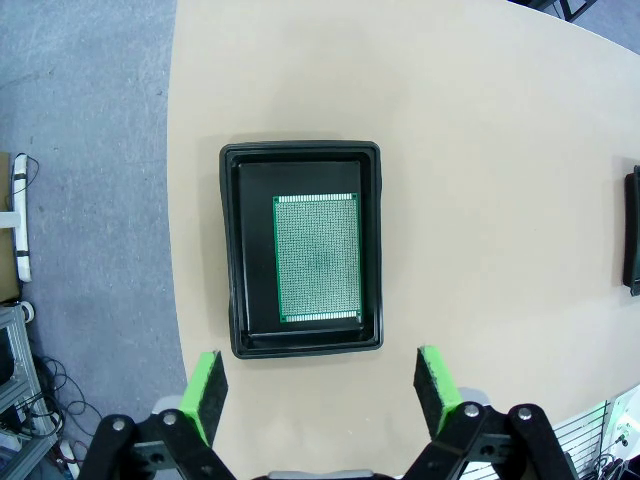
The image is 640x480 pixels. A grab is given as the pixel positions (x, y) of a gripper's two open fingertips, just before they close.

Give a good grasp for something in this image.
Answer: [[219, 253], [252, 252]]

